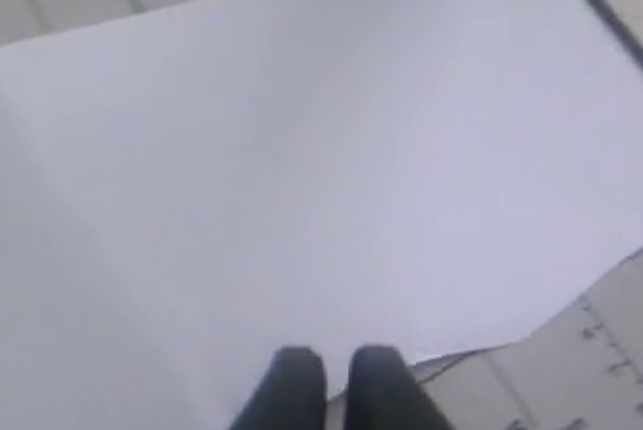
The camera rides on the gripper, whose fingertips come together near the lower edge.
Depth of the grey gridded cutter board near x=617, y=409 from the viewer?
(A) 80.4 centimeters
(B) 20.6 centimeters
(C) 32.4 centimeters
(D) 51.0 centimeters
B
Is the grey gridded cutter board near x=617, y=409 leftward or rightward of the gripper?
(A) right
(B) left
A
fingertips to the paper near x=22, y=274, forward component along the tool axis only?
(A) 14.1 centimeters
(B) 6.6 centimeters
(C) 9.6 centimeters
B
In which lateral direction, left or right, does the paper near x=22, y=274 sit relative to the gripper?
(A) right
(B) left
B
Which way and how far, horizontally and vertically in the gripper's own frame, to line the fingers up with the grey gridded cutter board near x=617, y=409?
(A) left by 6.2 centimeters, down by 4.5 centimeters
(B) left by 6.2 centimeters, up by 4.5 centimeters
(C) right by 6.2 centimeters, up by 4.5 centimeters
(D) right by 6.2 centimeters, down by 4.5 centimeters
D
